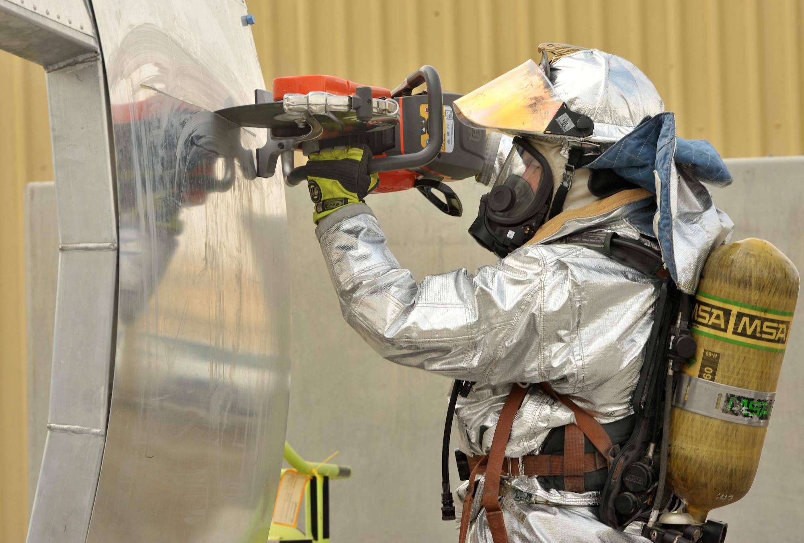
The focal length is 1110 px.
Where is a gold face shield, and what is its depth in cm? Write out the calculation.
Position in the image: (521, 106)
Edges: (457, 99), (591, 120)
Size in pixels = sqrt((591 - 457)^2 + (120 - 99)^2) = 136 px
Real size ≈ 23.7 cm
Depth = focal length * real size / size in pixels = 1110 * 23.7 / 136 = 193.4 cm
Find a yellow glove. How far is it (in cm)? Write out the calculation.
Position in the image: (338, 179)
Edges: (312, 201), (370, 151)
Size in pixels = sqrt((370 - 312)^2 + (201 - 151)^2) = 77 px
Real size ≈ 13.0 cm
Depth = focal length * real size / size in pixels = 1110 * 13.0 / 77 = 187.4 cm
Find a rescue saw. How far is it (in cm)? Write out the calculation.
Position in the image: (370, 123)
Edges: (218, 111), (484, 152)
Size in pixels = sqrt((484 - 218)^2 + (152 - 111)^2) = 269 px
Real size ≈ 45.7 cm
Depth = focal length * real size / size in pixels = 1110 * 45.7 / 269 = 188.6 cm
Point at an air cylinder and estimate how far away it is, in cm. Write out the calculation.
Position in the image: (730, 373)
Edges: (696, 520), (759, 240)
Size in pixels = sqrt((759 - 696)^2 + (520 - 240)^2) = 287 px
Real size ≈ 48.7 cm
Depth = focal length * real size / size in pixels = 1110 * 48.7 / 287 = 188.4 cm
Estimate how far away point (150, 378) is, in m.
1.59
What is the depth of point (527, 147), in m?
2.00
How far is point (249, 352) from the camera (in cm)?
190.4
